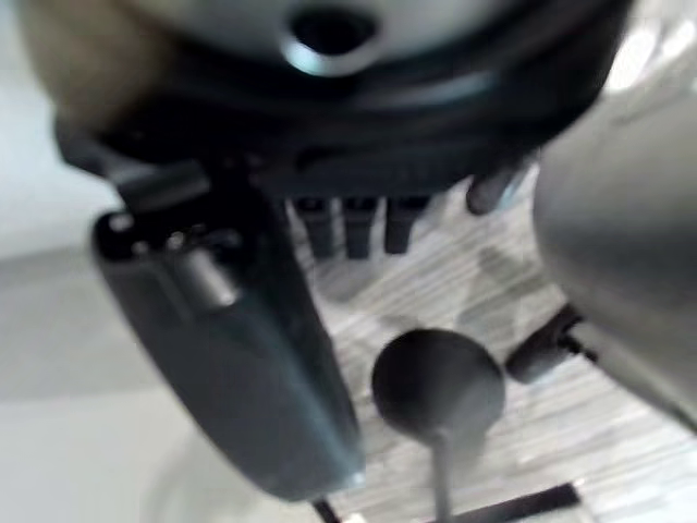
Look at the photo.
The surface at [93, 76] — depth?
Around 5.6 cm.
The surface at [474, 440] — depth?
Around 64.6 cm.
The surface at [511, 246] — depth?
Around 56.3 cm.
The surface at [292, 416] — depth?
Around 6.3 cm.
The surface at [365, 291] — depth?
Around 63.5 cm.
